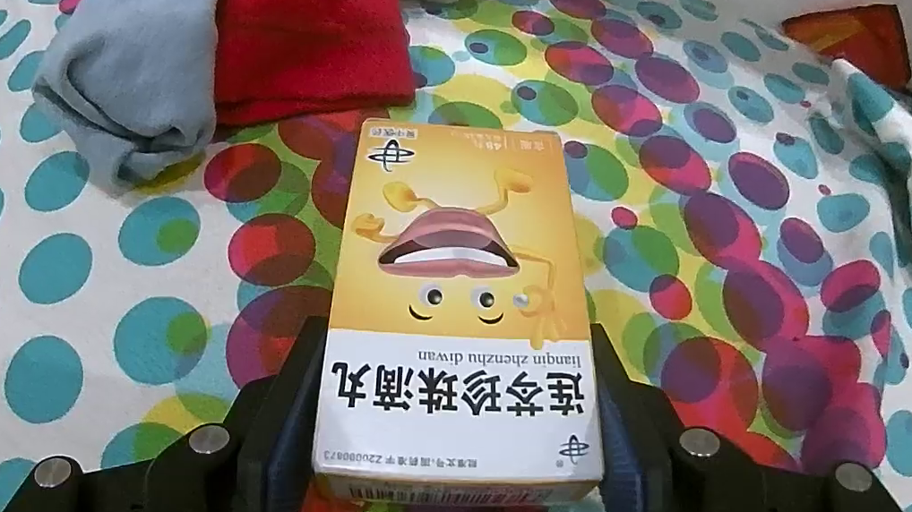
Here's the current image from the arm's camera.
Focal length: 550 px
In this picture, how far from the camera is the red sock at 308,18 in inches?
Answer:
6.5 in
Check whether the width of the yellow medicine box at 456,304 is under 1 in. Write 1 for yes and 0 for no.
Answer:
0
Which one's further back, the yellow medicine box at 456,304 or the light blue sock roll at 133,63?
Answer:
the light blue sock roll
